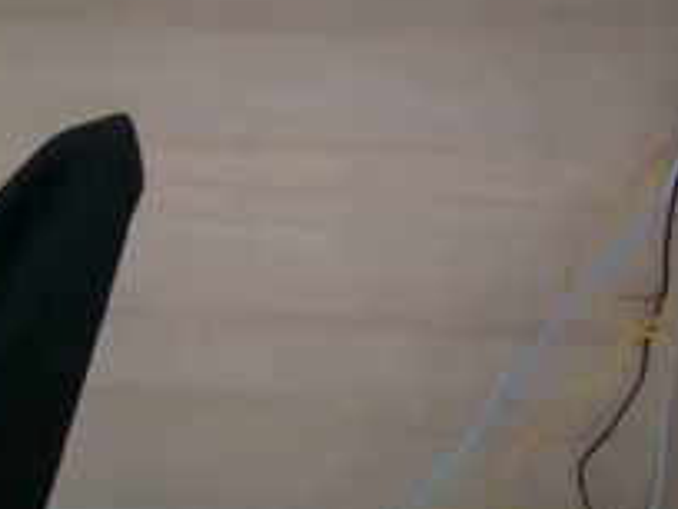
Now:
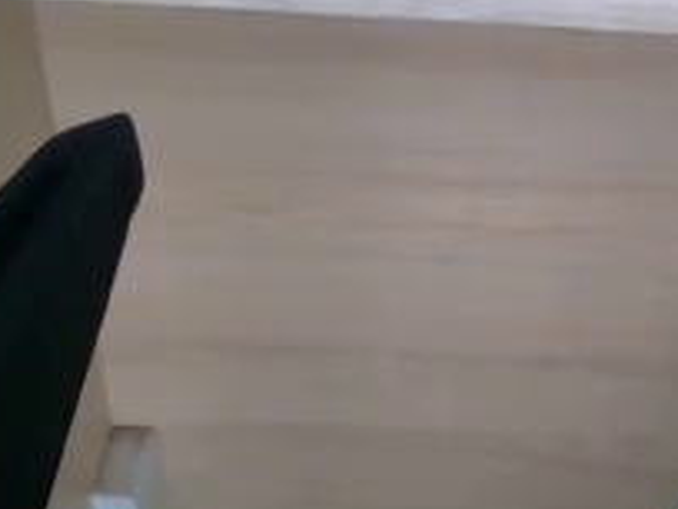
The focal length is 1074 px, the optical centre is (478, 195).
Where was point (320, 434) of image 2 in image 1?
[129, 381]
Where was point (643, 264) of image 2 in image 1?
[413, 219]
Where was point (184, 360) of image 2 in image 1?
out of view
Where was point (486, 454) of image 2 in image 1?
[293, 406]
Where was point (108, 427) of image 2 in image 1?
out of view
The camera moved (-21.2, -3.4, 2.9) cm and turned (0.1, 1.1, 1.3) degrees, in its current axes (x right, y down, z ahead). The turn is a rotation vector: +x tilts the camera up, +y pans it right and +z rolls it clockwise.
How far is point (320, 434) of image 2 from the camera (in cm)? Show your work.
Same point in image 1: (129, 381)
Lens distortion: small
Without the rotation = (129, 381) rotated by (-0.1, -1.1, -1.3) degrees = (110, 392)
Disparity in x = 110 - 320 = -210 px
Pixels from centre = 110 - 478 = -368 px
Depth = (focal length × move right - pixels from centre × move ahead) / disparity = (1074 × (-21.2) - (-368) × 2.9) / (-210) = (-22768.8 - (-1067.2)) / (-210) = -21701.6 / (-210) = 103.3 cm
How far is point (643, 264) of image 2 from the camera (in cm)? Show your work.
Same point in image 1: (413, 219)
Lens distortion: small
Without the rotation = (413, 219) rotated by (-0.1, -1.1, -1.3) degrees = (393, 223)
Disparity in x = 393 - 643 = -250 px
Pixels from centre = 393 - 478 = -85 px
Depth = (focal length × move right - pixels from centre × move ahead) / disparity = (1074 × (-21.2) - (-85) × 2.9) / (-250) = (-22768.8 - (-246.5)) / (-250) = -22522.3 / (-250) = 90.1 cm
